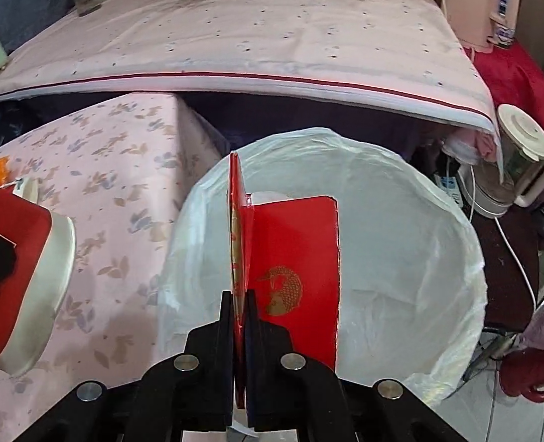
more distant: the white bag at pixel x=404, y=239 or the red envelope at pixel x=296, y=264 = white bag
more distant: point x=21, y=52 or point x=469, y=299 = point x=21, y=52
more distant: point x=199, y=324 or point x=400, y=121 = point x=400, y=121
more distant: point x=405, y=202 or point x=354, y=302 = point x=354, y=302
